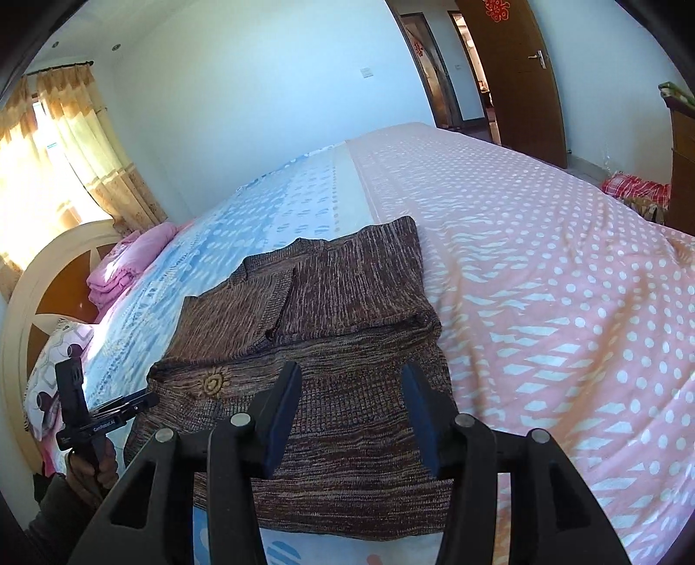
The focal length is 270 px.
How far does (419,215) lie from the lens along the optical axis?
1.208 ft

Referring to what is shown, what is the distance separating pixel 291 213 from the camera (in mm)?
593

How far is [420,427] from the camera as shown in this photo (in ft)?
0.265

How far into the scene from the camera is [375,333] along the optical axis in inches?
9.39

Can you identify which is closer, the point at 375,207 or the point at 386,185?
the point at 375,207

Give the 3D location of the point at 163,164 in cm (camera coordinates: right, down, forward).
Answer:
(-182.4, -131.6, 187.9)

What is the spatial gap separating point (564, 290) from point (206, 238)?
93.8cm

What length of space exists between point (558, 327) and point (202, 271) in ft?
2.246

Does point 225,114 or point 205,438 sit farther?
point 225,114

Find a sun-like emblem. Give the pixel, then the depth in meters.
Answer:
(213, 383), 0.269 meters

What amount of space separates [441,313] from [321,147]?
225.3cm

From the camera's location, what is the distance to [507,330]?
0.614 feet

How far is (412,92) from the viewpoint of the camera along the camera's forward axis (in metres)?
1.737

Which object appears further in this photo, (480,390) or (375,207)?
(375,207)

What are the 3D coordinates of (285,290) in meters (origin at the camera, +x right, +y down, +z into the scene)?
(-0.085, -0.011, 0.339)

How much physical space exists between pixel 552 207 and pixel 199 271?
0.731 metres

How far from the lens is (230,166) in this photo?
6.678ft

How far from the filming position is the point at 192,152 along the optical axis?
188.3 centimetres
